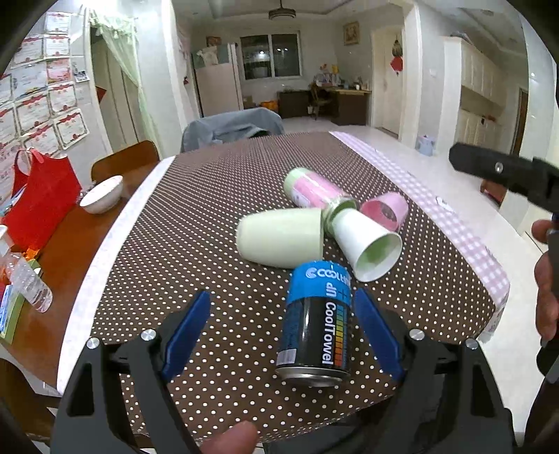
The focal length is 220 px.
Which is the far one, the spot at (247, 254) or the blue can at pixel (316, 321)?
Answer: The spot at (247, 254).
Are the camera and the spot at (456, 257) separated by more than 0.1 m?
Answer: Yes.
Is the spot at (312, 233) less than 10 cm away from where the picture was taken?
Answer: No.
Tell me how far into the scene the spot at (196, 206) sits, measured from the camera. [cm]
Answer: About 42.3 cm.
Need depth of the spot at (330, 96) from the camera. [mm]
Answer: About 3464 mm.
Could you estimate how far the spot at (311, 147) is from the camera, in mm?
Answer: About 625 mm.
